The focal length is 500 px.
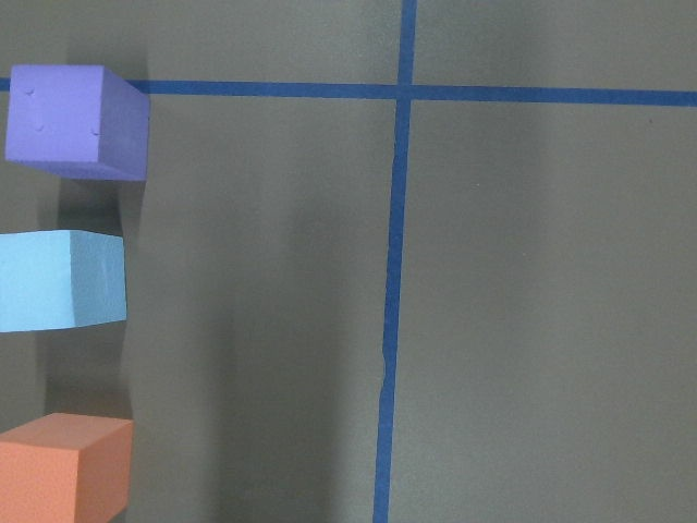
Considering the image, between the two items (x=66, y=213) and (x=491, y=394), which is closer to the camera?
(x=491, y=394)

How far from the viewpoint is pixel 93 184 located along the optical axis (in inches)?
14.38

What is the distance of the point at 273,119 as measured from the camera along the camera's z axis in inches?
13.99

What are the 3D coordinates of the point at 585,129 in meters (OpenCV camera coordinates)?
(0.159, -0.088, 0.338)

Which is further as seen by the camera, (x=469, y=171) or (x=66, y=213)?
(x=66, y=213)

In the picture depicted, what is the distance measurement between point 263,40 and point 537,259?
24.5 cm

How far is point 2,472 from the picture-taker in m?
0.30

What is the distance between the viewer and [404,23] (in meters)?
0.35

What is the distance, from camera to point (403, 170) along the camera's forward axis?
0.35 meters

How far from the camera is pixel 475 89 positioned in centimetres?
34.5

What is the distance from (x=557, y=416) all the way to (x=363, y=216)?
7.34 inches

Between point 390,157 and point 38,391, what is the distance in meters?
0.30

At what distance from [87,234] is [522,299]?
0.936 ft

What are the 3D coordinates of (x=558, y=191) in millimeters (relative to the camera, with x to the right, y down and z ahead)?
(141, -46, 338)

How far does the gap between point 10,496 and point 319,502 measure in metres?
0.19

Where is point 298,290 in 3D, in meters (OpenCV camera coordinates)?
(-0.035, 0.021, 0.350)

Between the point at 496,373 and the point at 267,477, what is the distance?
17.3 centimetres

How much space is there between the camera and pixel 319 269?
349mm

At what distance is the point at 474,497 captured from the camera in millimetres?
336

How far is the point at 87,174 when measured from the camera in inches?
13.57
